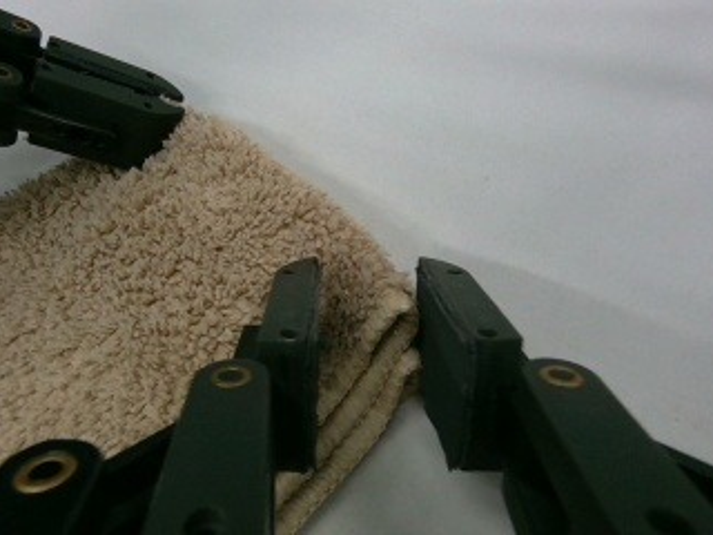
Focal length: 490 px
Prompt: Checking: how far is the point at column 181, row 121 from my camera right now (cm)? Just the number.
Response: 14.2

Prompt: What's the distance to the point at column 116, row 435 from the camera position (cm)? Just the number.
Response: 8.9

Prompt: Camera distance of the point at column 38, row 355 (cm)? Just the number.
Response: 10.4

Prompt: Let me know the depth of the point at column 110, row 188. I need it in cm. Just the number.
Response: 13.5

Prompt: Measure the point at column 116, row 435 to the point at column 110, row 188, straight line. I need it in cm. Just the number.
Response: 7.6

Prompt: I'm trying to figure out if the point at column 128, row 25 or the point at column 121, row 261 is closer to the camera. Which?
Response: point at column 121, row 261

